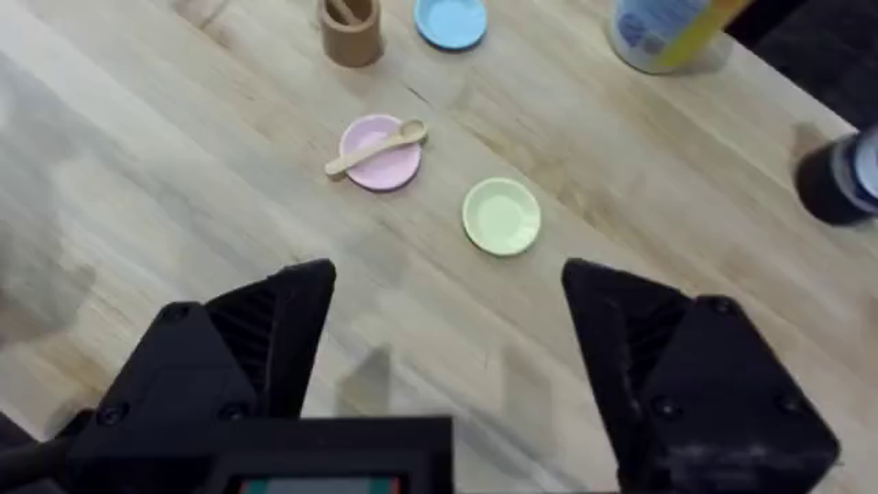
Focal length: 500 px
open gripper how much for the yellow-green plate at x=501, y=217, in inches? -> 3.2 in
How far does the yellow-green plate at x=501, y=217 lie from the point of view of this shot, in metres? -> 0.501 m
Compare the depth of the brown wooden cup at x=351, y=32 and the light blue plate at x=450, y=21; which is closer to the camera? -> The brown wooden cup
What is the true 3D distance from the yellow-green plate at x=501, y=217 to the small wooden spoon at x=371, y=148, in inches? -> 5.7 in
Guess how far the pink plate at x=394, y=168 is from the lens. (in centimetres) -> 49.4 cm
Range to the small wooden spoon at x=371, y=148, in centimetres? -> 48.6 cm
